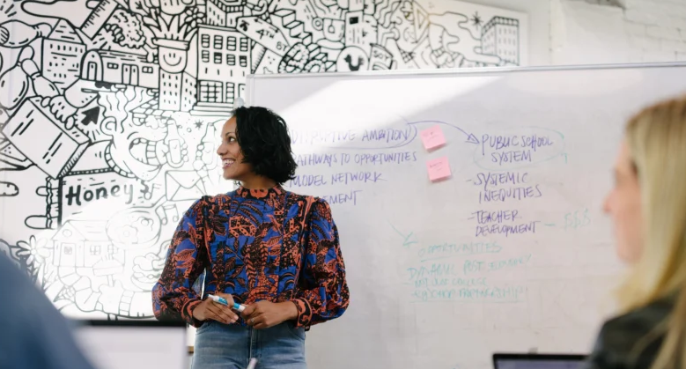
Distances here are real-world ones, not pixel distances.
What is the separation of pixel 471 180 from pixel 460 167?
0.22ft

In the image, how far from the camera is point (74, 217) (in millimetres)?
3276

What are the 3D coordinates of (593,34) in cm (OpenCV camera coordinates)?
(133, -79, 417)

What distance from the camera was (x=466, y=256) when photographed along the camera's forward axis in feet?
9.65

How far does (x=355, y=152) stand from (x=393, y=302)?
0.60 metres

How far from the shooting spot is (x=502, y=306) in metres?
2.90

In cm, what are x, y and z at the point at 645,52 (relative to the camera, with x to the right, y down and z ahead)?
(165, -72, 428)

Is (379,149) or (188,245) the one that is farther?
(379,149)

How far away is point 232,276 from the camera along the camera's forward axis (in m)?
2.54

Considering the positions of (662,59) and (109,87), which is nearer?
(109,87)

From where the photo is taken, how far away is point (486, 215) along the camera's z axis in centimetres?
296

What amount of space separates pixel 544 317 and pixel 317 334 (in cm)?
85

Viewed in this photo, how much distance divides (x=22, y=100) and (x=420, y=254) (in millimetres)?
1730

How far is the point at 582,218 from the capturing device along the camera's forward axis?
2916 mm

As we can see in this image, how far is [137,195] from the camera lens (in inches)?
133

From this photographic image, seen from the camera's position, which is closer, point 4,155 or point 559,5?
point 4,155

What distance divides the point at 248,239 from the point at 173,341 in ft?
4.68

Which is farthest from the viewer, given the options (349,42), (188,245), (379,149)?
(349,42)

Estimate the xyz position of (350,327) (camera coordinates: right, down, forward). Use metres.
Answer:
(0.03, 0.54, 2.97)

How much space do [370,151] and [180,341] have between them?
200cm

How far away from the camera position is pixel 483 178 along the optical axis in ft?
9.82

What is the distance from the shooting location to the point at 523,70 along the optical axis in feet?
10.0

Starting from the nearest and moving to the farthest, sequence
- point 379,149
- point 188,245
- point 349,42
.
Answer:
1. point 188,245
2. point 379,149
3. point 349,42
